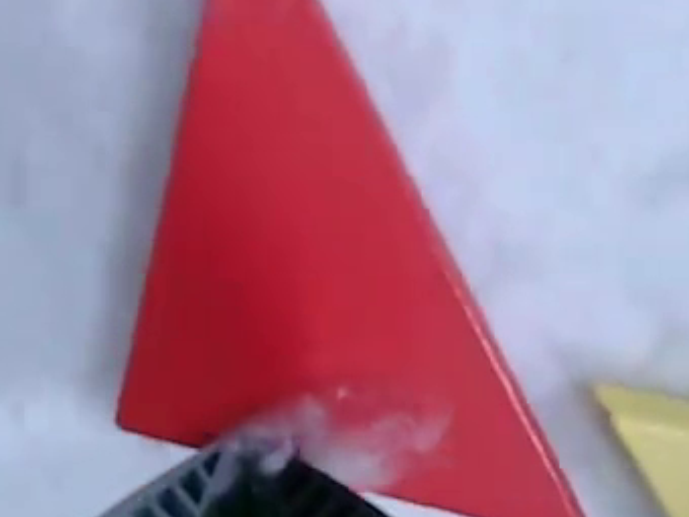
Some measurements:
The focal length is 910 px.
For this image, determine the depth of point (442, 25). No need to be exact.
Somewhere near 11 cm.
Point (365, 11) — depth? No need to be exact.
I'd say 11 cm.
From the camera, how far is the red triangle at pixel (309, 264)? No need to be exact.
The red triangle at pixel (309, 264) sits about 11 cm away.
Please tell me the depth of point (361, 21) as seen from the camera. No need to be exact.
Roughly 11 cm.
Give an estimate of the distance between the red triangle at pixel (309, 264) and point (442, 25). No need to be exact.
Around 3 cm.
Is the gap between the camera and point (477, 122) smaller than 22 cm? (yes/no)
Yes
